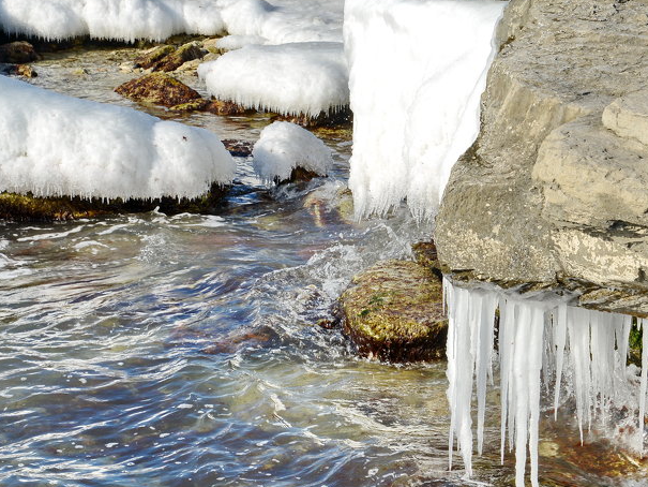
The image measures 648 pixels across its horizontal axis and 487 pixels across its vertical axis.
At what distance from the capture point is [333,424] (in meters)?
5.92

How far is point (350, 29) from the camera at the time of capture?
8972 millimetres

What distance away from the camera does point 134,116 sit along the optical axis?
31.1ft

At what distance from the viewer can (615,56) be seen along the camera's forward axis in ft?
15.5

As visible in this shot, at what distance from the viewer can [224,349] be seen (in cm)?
687

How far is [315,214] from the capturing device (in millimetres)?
9469

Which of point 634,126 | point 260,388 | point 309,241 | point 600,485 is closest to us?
point 634,126

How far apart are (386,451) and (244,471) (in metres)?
0.72

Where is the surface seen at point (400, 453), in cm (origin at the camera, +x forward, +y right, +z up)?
(557, 38, -106)

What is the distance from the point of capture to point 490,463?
5.44m

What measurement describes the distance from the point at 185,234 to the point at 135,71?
6.10 meters

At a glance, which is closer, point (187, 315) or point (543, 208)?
point (543, 208)

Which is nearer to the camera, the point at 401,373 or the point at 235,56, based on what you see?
the point at 401,373

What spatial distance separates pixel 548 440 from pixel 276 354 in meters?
1.86

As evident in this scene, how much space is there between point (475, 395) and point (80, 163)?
4.39 meters

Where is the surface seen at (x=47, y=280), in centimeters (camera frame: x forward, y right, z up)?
(804, -199, -27)

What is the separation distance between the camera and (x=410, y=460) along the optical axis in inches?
217

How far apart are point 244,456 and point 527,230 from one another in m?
2.28

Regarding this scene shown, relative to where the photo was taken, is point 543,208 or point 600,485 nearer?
point 543,208

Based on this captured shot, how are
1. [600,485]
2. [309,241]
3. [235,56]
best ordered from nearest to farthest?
[600,485], [309,241], [235,56]

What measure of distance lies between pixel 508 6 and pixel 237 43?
344 inches

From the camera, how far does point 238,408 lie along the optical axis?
20.2 ft

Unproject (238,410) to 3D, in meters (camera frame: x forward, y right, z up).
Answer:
(6.12, -0.47, -0.92)
